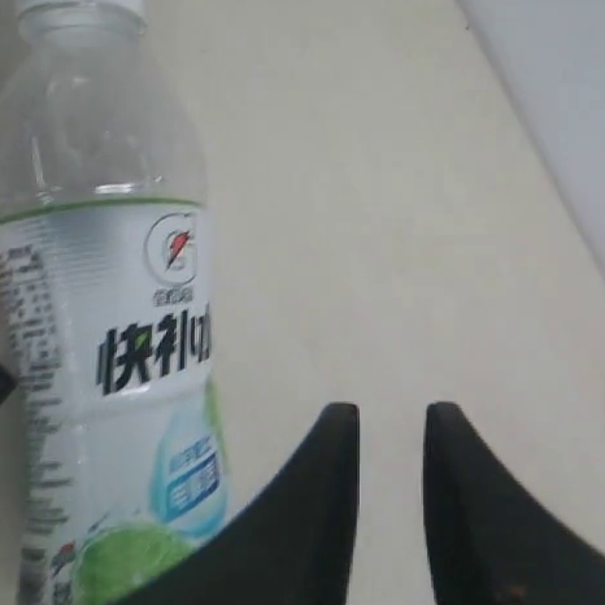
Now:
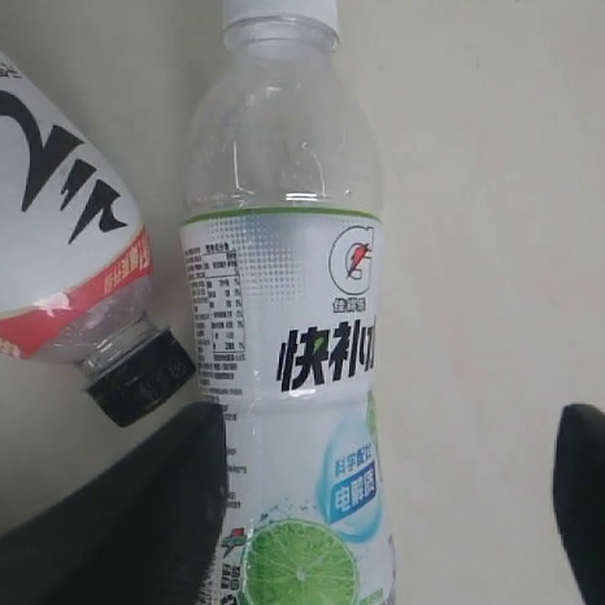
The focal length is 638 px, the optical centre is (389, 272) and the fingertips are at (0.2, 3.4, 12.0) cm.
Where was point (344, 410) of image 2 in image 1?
[176, 405]
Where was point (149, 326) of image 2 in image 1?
out of view
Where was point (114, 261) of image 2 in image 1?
out of view
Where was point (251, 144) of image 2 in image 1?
[54, 138]
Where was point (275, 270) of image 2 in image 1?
[87, 268]
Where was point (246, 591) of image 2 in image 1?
out of view
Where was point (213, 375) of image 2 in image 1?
[32, 388]
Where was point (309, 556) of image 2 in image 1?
[145, 560]
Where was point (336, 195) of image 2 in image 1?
[148, 183]
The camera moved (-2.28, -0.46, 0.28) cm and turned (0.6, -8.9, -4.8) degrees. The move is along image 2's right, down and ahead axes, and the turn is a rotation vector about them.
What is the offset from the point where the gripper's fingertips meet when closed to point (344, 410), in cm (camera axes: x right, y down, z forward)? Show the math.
In image 1: (176, 405)
Lens distortion: small
Corrected for the turn = (176, 405) rotated by (-0.6, 8.9, 4.8) degrees = (271, 393)
Shift in x = 271 - 344 = -73 px
Pixels from centre = 271 - 389 = -118 px
Depth = (focal length * move right - pixels from centre * move ahead) / shift = (638 * (-2.28) - (-118) * 0.28) / (-73) = (-1454.64 - (-33.04)) / (-73) = -1421.6 / (-73) = 19.5 cm
Right of the camera = (x - centre x) * depth / focal length = (344 - 389) * 19.5 / 638 = -1.4 cm
Down from the camera = (y - centre y) * depth / focal length = (410 - 272) * 19.5 / 638 = 4.2 cm
From the fingertips = (right, down, depth) - fingertips = (-1.4, 4.2, 19.5) - (0.2, 3.4, 12.0) = (-1.6, 0.8, 7.5) cm
Would the fingertips close on that exact spot? no
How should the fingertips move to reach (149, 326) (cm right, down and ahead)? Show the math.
In image 1: out of view, so can't triangulate
Depth ~ 21.1 cm
Right of the camera = (x - centre x) * depth / focal length = (149 - 389) * 21.1 / 638 = -7.9 cm
Down from the camera = (y - centre y) * depth / focal length = (326 - 272) * 21.1 / 638 = 1.8 cm
From the fingertips = (right, down, depth) - fingertips = (-7.9, 1.8, 21.1) - (0.2, 3.4, 12.0) = (-8.1, -1.6, 9.1) cm
Would the fingertips close on that exact spot? no
